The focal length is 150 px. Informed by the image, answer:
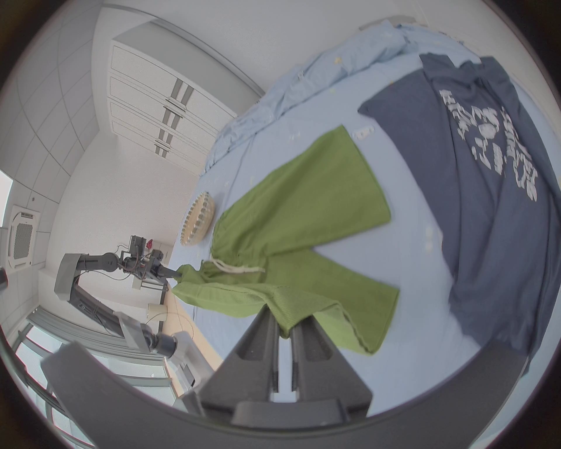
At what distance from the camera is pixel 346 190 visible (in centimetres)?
24.3

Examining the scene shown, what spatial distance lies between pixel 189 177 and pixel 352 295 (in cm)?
293.2

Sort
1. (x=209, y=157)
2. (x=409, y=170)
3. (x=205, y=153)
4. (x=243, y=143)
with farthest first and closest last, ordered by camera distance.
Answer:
(x=205, y=153), (x=209, y=157), (x=243, y=143), (x=409, y=170)

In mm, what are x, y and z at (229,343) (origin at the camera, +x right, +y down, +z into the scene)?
(-123, 292, 305)

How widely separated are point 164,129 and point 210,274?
1949 millimetres

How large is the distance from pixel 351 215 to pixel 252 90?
1.850 metres

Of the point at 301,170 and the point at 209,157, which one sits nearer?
the point at 301,170

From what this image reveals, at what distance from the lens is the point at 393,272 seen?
0.531 ft

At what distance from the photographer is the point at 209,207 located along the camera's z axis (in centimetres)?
56.3

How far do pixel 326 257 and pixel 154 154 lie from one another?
9.440 feet

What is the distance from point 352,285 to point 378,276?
3.7 cm

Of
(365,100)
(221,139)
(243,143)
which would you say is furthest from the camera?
(221,139)

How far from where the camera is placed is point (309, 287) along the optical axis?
23.4cm

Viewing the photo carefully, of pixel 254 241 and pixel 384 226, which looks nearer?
pixel 384 226

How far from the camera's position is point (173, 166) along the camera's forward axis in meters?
2.137

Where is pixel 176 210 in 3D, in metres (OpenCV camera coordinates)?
(-2.008, -0.270, 2.576)

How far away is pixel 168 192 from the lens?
2.317 meters

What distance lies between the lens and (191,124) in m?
1.287

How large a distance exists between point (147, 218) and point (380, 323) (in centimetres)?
334.4

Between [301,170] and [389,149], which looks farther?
[301,170]

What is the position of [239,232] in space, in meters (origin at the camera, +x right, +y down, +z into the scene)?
(-0.100, 0.018, 0.373)

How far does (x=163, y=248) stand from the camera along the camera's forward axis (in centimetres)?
263.7

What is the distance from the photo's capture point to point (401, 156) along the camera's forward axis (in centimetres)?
19.7
